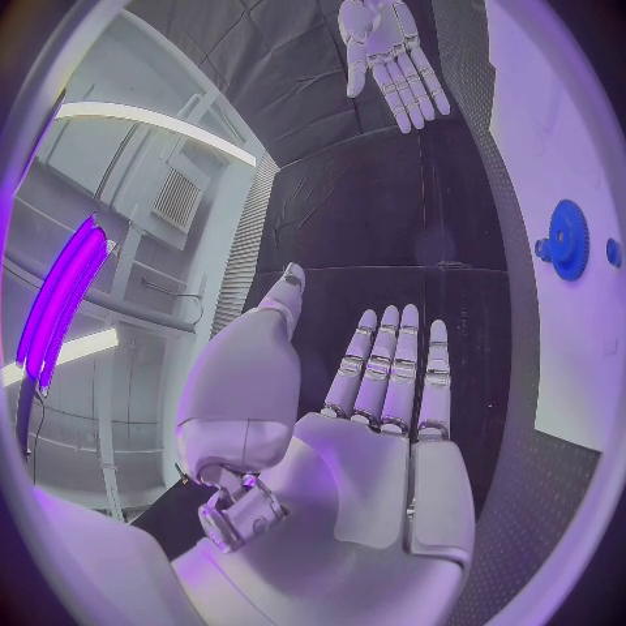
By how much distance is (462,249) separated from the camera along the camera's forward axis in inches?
21.56

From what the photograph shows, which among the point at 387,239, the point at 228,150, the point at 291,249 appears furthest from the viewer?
the point at 228,150

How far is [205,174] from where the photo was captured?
62.66 inches

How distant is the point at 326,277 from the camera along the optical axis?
79.8 cm

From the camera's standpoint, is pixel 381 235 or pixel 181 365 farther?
pixel 181 365

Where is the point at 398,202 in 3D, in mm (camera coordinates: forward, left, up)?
(714, -390, 421)

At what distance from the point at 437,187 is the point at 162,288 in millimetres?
2512

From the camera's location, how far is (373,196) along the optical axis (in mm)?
778

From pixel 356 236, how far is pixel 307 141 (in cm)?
76.1

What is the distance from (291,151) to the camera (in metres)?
1.095

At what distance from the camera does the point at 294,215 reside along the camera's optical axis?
98.9 cm

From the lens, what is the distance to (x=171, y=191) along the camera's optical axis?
1322 millimetres

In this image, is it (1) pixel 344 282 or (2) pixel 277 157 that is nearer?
(1) pixel 344 282

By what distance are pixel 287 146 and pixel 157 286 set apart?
1786 millimetres

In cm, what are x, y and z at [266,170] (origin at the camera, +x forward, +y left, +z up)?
(131.4, 42.6, 100.9)

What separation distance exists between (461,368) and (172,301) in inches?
98.97

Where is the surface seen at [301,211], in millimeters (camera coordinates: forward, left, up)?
(968, 80, 482)

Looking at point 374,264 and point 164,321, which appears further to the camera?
point 164,321

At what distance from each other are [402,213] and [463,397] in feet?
2.138

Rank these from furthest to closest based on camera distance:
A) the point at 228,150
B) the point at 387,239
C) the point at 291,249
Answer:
the point at 228,150, the point at 291,249, the point at 387,239

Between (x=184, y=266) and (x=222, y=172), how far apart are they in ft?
3.816

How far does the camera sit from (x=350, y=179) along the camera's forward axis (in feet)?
2.824

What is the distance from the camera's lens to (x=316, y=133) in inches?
37.69
